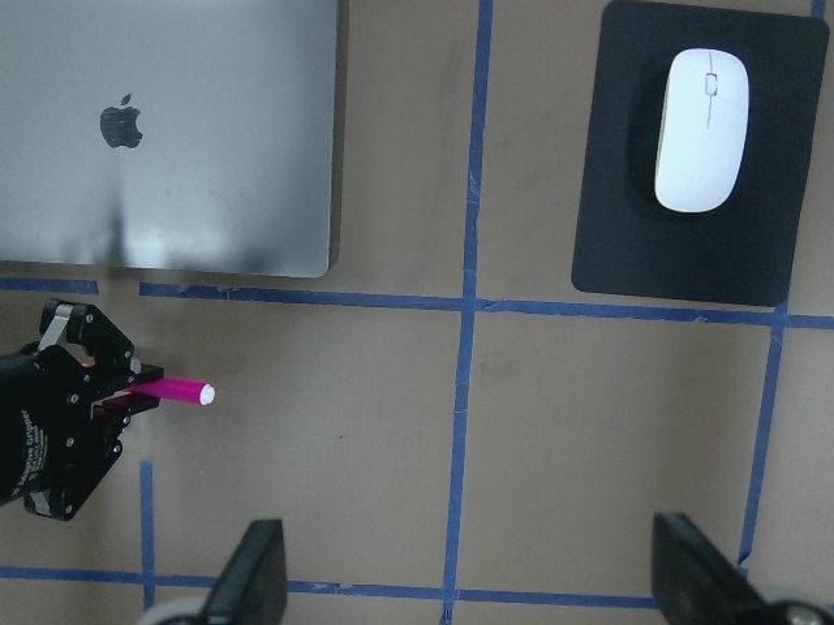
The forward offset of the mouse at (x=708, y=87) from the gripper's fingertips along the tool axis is 27.8 centimetres.
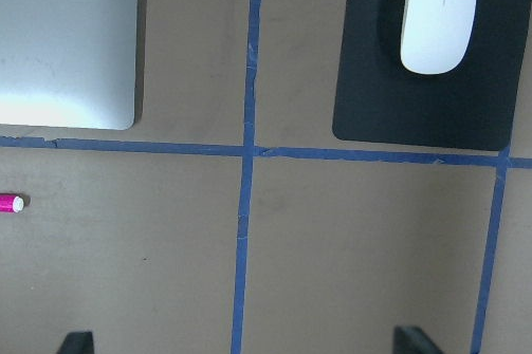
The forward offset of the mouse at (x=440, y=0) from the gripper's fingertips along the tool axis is 27.4 centimetres.
